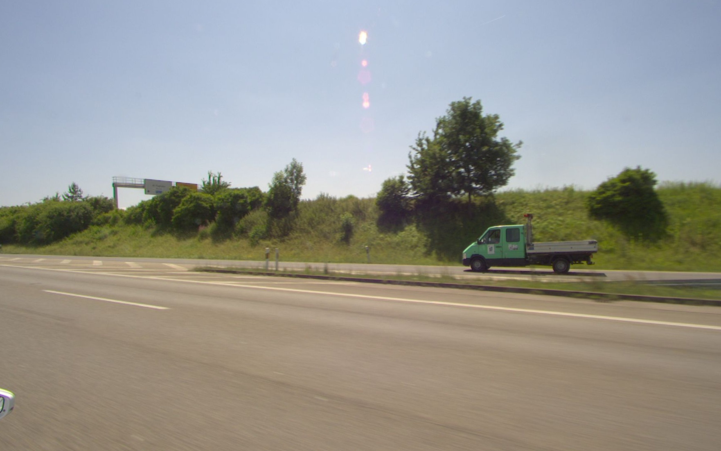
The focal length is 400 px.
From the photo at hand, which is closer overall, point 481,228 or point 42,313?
point 42,313

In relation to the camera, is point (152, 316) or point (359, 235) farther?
point (359, 235)

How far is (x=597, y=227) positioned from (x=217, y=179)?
40.1 meters

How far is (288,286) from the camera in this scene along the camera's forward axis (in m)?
12.8

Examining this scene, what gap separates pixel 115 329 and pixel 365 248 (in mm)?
23555

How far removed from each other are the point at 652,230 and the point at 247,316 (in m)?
24.1

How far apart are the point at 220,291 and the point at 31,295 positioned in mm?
4672

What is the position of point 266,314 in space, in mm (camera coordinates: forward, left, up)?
(7978, 1856, -1703)

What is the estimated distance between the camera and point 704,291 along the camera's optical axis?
9.95 metres

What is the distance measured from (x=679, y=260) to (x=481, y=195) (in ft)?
41.6

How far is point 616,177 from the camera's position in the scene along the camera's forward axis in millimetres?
24460

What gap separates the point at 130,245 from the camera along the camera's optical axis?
43792 mm

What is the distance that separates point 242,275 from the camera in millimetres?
16505

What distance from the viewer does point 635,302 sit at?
9556mm

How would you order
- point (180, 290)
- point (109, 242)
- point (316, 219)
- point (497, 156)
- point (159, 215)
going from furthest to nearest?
point (159, 215)
point (109, 242)
point (316, 219)
point (497, 156)
point (180, 290)

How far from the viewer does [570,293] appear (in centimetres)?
1046

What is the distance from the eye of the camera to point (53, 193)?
65.5 meters

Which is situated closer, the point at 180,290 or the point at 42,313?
the point at 42,313

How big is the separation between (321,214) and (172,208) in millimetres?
21358

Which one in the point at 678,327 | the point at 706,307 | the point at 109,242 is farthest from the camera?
the point at 109,242

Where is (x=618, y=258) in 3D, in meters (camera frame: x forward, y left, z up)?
(21.44, -14.01, -1.73)

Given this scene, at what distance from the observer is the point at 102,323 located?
7.19 metres

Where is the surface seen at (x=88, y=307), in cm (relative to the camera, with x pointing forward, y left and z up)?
(881, 590, -171)
